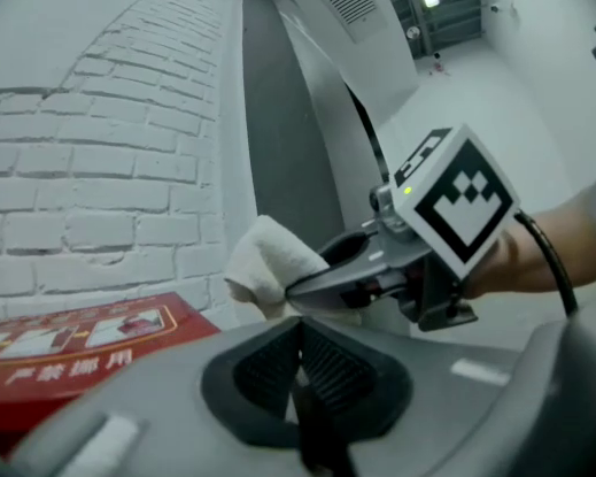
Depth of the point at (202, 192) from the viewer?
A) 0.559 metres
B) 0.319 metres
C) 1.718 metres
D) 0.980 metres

B

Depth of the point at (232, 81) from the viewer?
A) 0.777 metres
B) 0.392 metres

B

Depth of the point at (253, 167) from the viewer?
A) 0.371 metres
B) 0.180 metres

A

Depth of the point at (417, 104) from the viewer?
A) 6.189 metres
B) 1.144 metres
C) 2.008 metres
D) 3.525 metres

C

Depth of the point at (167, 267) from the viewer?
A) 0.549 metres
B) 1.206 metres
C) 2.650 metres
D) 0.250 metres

D

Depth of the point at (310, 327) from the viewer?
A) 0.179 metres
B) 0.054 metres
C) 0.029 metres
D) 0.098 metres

D

